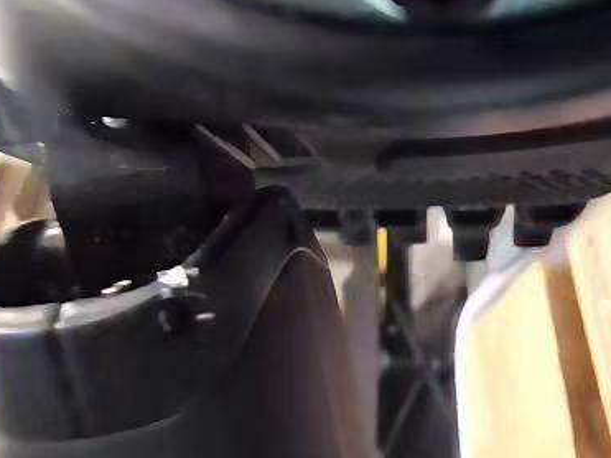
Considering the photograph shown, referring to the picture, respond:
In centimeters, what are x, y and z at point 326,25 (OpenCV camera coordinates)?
(0.2, -2.0, 5.3)

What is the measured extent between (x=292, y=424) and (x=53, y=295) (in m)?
0.032

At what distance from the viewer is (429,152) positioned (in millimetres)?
63

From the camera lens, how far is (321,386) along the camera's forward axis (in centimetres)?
6.8

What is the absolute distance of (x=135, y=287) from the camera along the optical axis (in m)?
0.054

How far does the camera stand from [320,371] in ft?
0.222

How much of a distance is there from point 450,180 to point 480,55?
21 mm

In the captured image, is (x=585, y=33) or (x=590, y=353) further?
(x=590, y=353)

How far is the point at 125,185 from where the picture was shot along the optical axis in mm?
62

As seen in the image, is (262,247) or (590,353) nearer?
(262,247)

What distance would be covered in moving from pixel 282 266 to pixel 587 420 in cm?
26.9

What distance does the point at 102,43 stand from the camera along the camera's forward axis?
0.058 metres

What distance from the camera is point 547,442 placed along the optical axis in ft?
0.886

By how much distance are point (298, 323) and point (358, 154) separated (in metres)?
0.023

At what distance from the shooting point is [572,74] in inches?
2.00

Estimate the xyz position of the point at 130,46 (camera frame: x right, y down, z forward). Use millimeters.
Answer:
(-17, -18, 57)

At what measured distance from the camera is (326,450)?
0.067 meters

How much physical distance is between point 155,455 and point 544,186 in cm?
6.1

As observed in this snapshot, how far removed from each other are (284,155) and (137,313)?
1.07 inches

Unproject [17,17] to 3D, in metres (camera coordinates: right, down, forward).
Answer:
(-0.029, -0.022, 0.059)

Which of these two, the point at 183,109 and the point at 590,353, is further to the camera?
the point at 590,353
